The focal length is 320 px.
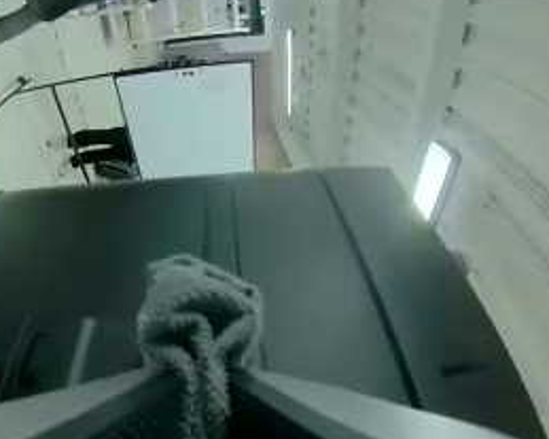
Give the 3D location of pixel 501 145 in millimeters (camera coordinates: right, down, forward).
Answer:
(1217, -377, 1564)

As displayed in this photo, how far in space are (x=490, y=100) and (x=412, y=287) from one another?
1807mm

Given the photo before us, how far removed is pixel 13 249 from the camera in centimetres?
27.6

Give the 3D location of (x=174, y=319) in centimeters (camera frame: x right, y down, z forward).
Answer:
(-3.2, 3.4, 10.0)

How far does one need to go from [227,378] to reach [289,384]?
0.02 meters

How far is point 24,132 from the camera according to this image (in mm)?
1895

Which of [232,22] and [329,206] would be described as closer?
[329,206]

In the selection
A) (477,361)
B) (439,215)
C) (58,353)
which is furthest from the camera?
(439,215)

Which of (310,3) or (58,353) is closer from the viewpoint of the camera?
(58,353)

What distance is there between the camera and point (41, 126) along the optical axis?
211.1 centimetres

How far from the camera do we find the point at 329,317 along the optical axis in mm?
253

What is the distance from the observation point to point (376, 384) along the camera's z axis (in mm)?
212

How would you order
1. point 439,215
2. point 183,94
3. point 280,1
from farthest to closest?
point 280,1 → point 183,94 → point 439,215

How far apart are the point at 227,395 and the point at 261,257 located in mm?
200

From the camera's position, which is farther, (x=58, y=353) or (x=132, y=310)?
(x=132, y=310)

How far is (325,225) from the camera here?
1.111ft

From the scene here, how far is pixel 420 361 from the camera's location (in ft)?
0.75

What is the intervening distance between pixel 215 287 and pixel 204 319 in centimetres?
1.2

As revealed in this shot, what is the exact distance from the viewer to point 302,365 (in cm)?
21.8

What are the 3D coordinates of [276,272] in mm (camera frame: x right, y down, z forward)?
(2, 47, 283)

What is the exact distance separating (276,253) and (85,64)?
3737 millimetres

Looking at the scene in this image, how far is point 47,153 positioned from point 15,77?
2.277 feet

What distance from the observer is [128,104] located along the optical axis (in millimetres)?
1898
